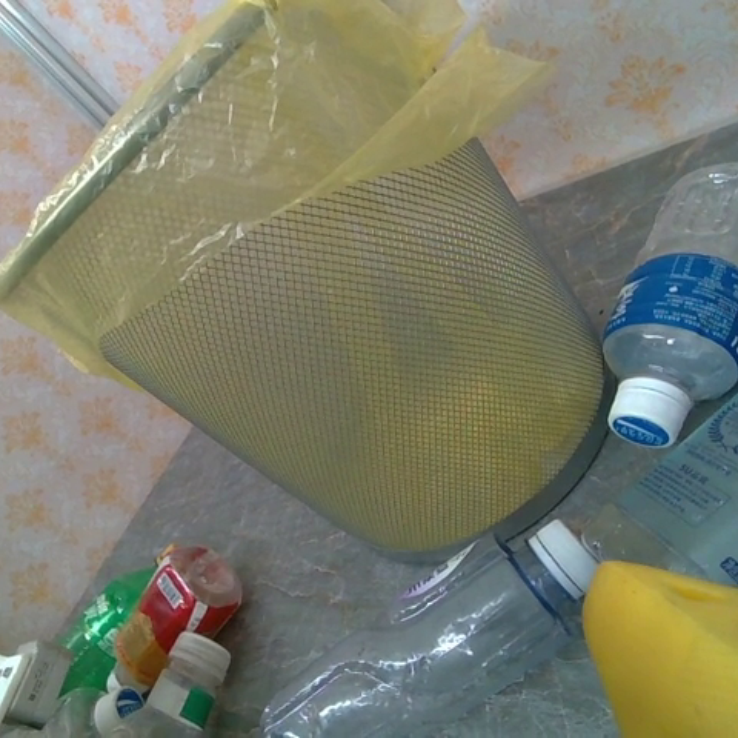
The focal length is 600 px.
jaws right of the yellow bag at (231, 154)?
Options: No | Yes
Yes

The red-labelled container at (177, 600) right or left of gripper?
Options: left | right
left

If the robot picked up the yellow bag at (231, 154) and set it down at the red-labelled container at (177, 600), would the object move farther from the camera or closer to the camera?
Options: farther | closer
farther

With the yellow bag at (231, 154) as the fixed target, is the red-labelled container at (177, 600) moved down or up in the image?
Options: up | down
up

